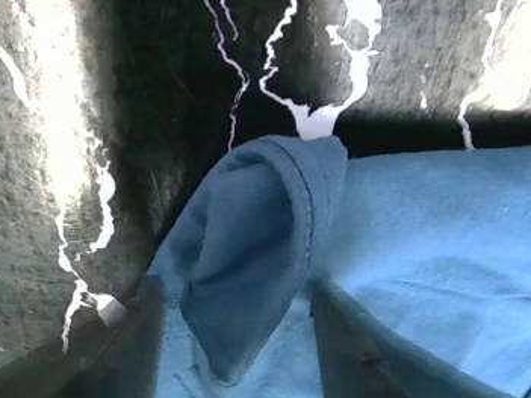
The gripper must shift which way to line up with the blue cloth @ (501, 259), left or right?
right
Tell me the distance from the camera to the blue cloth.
approximately 141 mm
